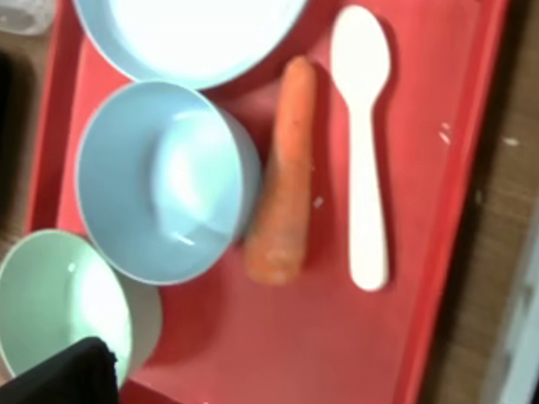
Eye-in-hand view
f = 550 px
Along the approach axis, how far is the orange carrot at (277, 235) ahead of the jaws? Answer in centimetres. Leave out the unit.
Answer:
19.0
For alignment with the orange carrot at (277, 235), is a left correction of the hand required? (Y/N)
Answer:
Y
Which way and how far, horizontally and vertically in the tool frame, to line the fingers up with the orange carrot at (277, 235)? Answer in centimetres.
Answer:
left: 3.3; down: 9.1
